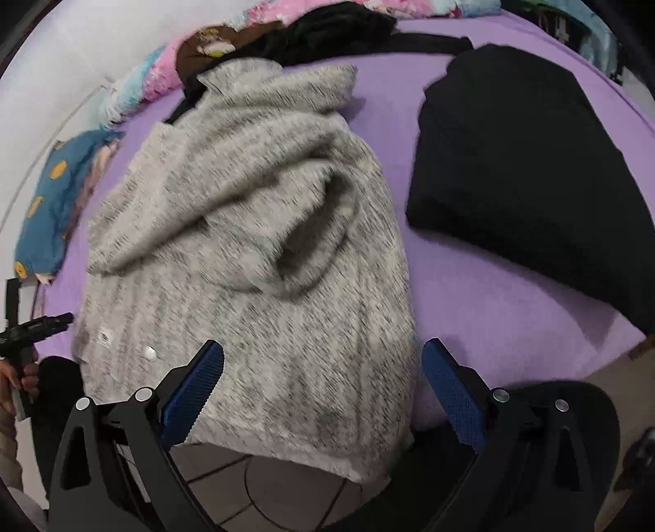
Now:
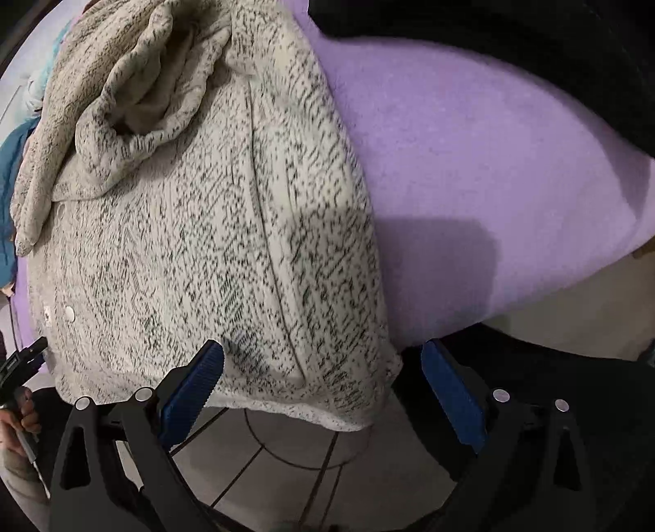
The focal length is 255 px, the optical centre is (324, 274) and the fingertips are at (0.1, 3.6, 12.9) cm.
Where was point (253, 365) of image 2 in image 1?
[329, 430]
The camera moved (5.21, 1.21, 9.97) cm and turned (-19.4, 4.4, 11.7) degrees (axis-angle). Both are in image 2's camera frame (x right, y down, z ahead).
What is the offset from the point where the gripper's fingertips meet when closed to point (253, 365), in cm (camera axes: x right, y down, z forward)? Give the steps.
Same point in image 1: (329, 430)
Lens distortion: too large to triangulate
Depth by eye: about 10.9 cm
Right of the camera: about -3.3 cm
Down from the camera: about 4.2 cm
Offset = (right, down, depth) - fingertips = (-3.3, 4.2, 10.9) - (0.1, 3.6, 12.9) = (-3.4, 0.6, -2.0) cm
Would closing now pinch that exact spot? maybe
